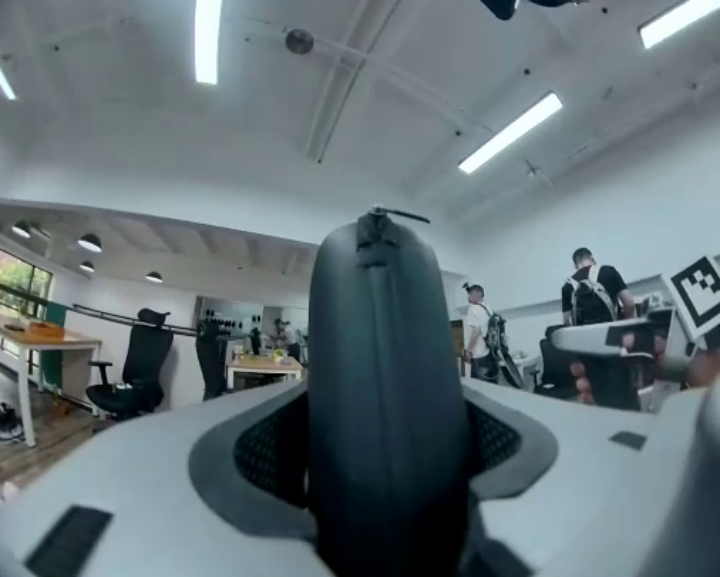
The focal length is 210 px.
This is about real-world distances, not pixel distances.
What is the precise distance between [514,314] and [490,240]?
4.206 ft

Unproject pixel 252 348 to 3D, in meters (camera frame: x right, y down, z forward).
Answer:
(-1.919, 1.079, 3.610)

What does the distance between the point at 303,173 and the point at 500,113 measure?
2520 mm

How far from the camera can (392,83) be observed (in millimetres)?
1611

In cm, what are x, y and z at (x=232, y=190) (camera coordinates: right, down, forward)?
(-150.6, -112.3, 217.9)

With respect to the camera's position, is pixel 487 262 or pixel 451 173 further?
pixel 487 262

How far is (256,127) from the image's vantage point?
2244 mm

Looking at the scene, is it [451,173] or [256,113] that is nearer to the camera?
[256,113]

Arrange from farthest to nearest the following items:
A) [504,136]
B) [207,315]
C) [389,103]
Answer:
[207,315] > [389,103] > [504,136]

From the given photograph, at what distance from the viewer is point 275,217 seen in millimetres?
2338

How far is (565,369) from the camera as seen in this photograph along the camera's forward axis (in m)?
1.81

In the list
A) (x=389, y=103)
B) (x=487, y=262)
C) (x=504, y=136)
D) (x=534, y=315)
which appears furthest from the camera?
(x=487, y=262)

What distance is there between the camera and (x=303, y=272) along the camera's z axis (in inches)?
200.19

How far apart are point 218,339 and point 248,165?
2.04m

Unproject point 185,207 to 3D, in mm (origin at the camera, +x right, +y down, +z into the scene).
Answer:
(-1955, -865, 1943)

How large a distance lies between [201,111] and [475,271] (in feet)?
15.61

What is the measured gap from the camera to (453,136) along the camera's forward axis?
2.15 metres

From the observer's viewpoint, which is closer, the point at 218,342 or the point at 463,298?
the point at 218,342

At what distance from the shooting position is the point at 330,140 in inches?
91.64

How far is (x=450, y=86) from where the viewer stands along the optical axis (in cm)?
154.2

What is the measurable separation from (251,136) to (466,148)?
2.84m

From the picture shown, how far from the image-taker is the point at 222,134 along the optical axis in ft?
7.10

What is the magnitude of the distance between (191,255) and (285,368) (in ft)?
12.55
